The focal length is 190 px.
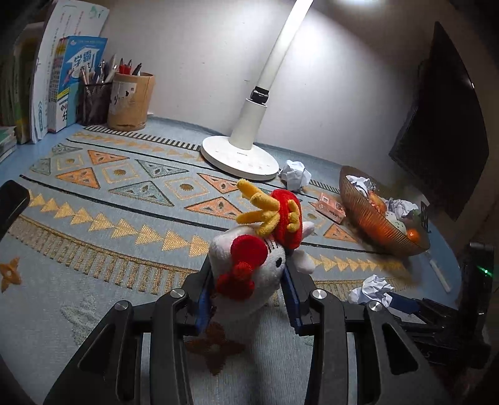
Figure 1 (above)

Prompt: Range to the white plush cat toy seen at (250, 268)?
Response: 7.9 cm

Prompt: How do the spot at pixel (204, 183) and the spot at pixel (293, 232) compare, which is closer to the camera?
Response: the spot at pixel (293, 232)

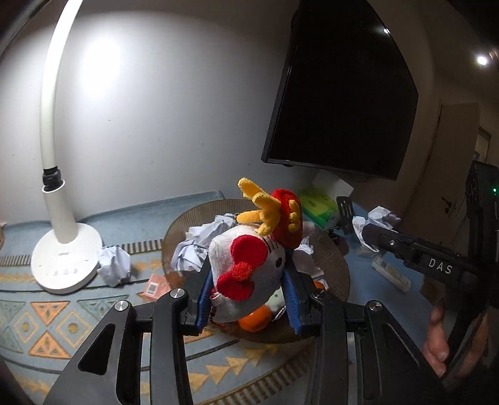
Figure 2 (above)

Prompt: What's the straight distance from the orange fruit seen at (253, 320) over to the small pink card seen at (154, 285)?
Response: 13.9 cm

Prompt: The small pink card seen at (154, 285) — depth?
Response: 22.3 cm

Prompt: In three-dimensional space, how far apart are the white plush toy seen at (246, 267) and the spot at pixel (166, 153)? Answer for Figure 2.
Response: 32.6 cm

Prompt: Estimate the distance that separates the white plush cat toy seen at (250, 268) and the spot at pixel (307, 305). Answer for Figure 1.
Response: 3.1 cm

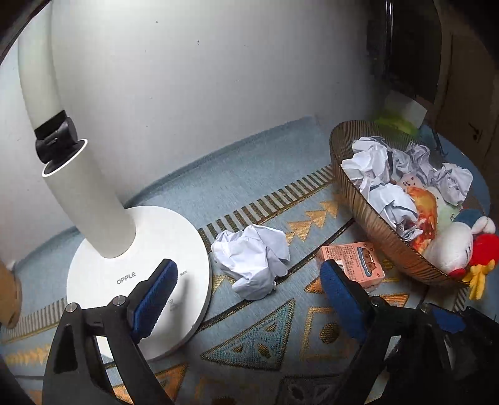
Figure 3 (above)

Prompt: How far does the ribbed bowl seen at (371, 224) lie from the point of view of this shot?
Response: 12.3 cm

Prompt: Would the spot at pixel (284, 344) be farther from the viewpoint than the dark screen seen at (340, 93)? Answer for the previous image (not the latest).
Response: no

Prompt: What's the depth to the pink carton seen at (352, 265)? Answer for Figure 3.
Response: 14.1 cm

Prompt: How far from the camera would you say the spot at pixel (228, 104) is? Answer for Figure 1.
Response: 39.4 cm

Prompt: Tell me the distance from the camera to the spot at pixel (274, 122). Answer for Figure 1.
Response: 42.9 cm

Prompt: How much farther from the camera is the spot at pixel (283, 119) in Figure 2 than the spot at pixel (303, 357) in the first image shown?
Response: 17.4 cm

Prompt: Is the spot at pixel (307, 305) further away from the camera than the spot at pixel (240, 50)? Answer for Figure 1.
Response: no

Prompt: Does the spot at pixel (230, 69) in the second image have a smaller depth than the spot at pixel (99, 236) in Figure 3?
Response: no

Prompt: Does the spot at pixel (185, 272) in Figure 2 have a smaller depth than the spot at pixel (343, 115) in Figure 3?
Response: yes

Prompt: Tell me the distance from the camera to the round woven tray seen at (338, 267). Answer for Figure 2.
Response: 26.2 cm

